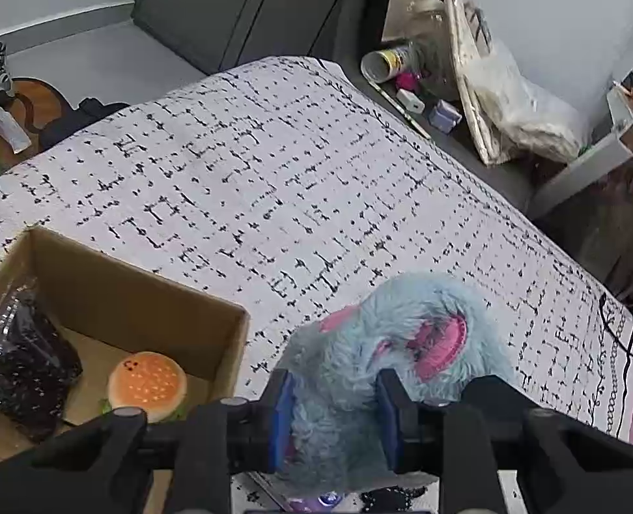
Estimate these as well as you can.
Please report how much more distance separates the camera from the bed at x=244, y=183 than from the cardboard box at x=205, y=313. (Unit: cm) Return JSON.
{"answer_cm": 19.4}

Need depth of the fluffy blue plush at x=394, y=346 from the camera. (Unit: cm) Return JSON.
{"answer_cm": 15.2}

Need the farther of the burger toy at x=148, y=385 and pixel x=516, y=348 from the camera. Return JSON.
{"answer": "pixel x=516, y=348"}

